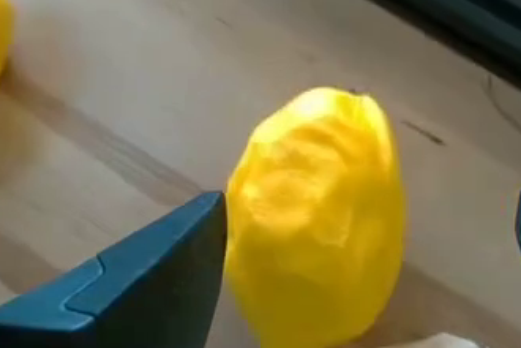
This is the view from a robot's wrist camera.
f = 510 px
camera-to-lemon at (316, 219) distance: 11 centimeters
